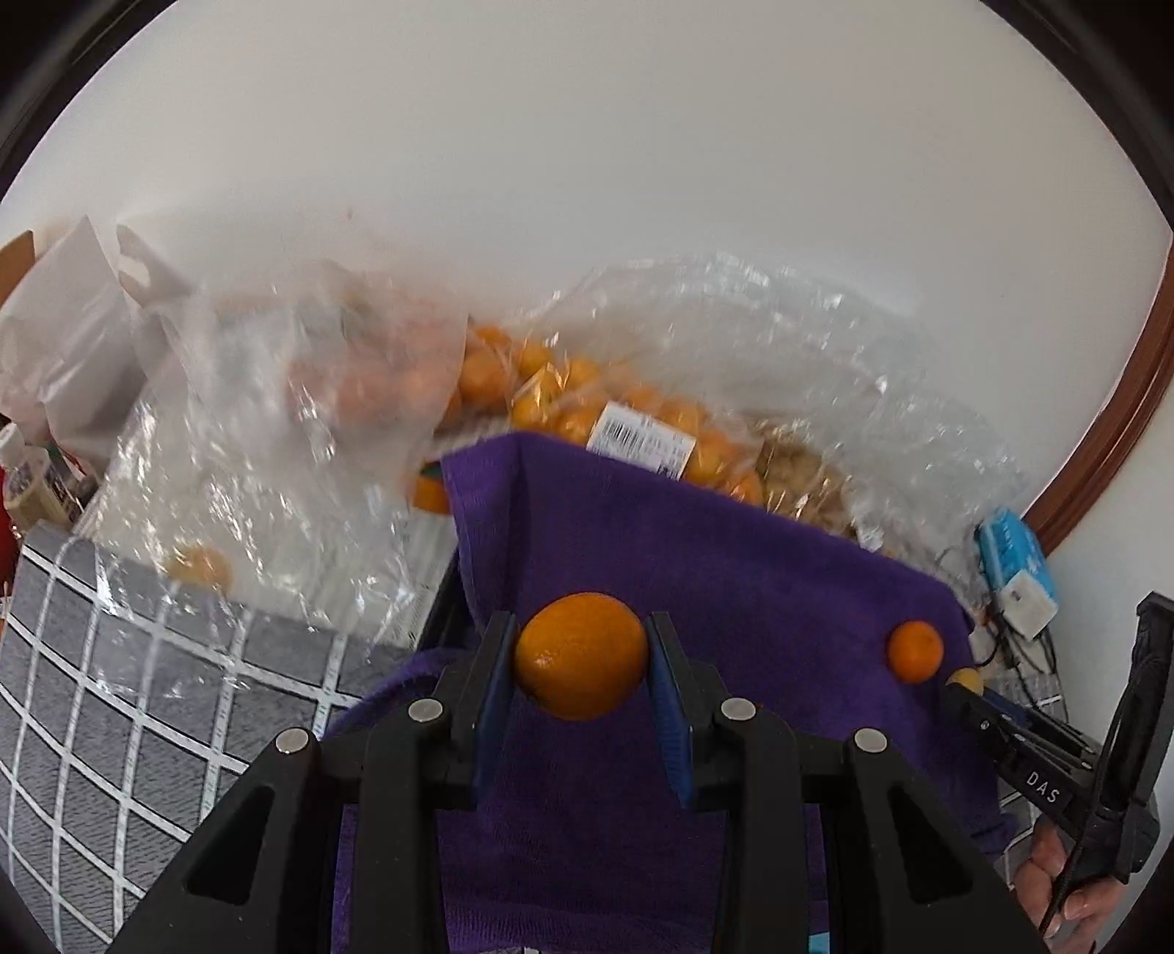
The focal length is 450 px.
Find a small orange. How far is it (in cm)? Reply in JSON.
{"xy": [580, 657], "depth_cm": 9.7}
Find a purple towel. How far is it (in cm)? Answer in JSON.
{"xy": [580, 853], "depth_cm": 12.6}
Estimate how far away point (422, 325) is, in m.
0.23
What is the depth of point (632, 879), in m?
0.12
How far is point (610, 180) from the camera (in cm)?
24.1
